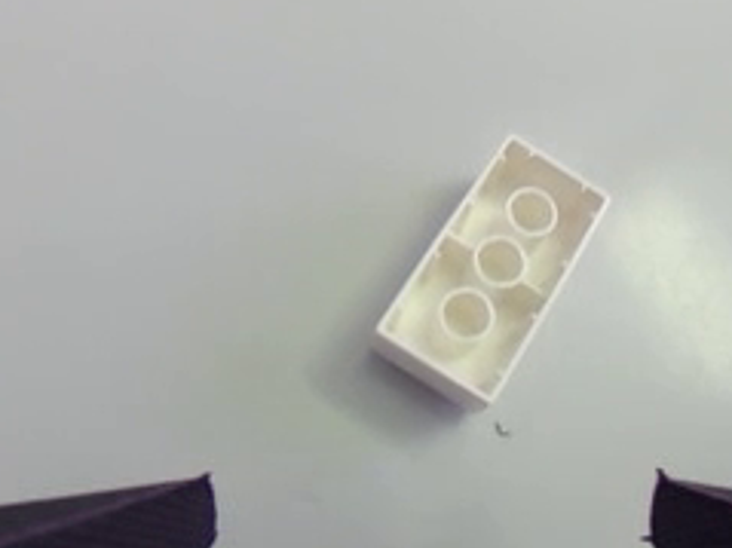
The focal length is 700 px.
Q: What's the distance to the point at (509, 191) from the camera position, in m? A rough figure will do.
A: 0.17
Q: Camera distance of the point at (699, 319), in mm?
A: 185
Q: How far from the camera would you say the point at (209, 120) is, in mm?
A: 196
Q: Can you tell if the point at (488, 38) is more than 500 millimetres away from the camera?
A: nope
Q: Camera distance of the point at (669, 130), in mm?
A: 204
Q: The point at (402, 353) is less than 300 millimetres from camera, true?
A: yep
